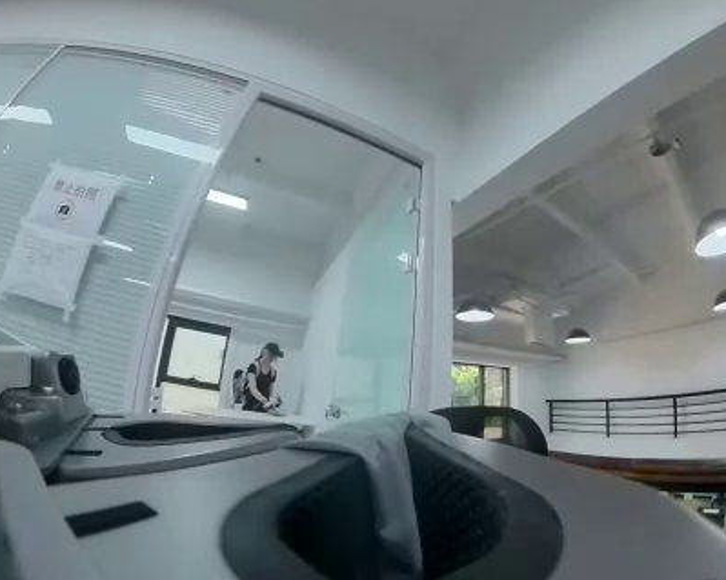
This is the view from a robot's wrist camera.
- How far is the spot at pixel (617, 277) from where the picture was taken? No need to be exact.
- 3.8 metres
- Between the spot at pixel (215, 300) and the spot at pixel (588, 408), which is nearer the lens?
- the spot at pixel (215, 300)
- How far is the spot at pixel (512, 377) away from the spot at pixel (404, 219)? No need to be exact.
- 5.6 metres
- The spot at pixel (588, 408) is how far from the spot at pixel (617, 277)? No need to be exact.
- 3.0 metres
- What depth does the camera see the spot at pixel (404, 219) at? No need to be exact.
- 1.4 metres
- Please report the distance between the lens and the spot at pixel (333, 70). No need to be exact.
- 1.2 metres
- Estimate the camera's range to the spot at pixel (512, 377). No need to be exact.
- 5.4 metres
